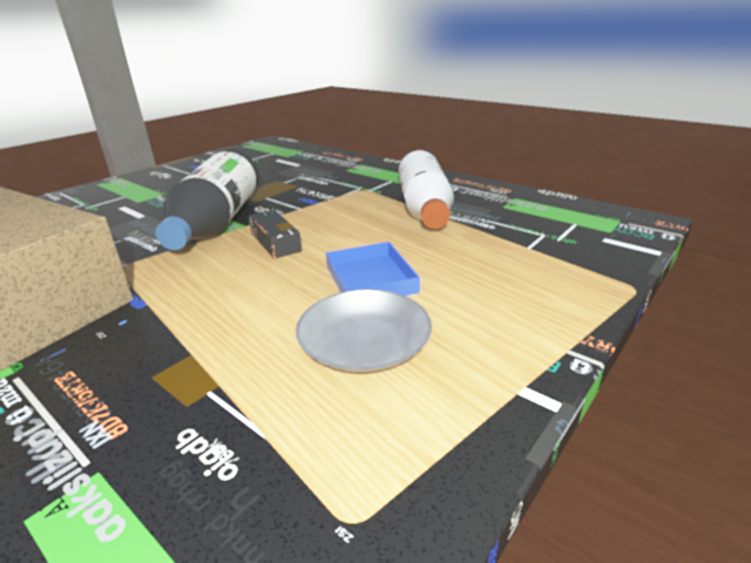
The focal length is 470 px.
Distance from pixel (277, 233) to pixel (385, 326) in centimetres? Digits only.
17.4
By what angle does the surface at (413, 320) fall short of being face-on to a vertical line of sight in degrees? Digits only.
44
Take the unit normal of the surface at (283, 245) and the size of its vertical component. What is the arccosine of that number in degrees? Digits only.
90
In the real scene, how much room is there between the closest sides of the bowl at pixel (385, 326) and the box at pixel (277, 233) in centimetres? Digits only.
12.3
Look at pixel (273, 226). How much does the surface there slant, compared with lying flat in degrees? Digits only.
0
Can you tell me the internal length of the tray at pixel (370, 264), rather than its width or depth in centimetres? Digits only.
7.5
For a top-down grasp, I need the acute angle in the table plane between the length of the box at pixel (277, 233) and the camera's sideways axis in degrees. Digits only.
60
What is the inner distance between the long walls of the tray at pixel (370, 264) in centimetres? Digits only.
6.2
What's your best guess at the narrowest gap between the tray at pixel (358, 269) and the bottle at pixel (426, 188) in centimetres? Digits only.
5.1
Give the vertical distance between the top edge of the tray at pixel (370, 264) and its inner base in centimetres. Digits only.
1.4
